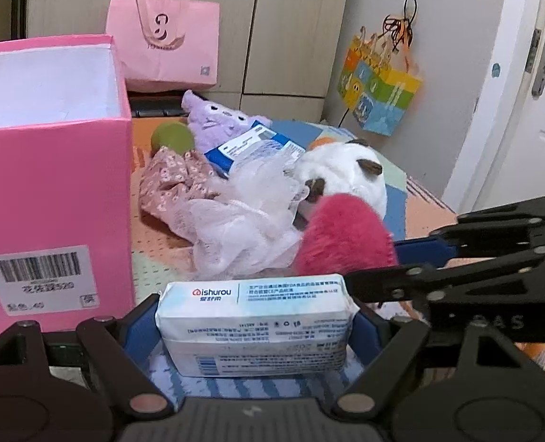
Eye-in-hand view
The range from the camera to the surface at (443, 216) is 13.6 inches.
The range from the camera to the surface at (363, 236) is 7.3 inches.
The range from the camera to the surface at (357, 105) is 37.7 inches.
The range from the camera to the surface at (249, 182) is 8.0 inches.
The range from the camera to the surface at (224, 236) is 7.8 inches.
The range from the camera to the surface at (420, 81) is 32.9 inches.
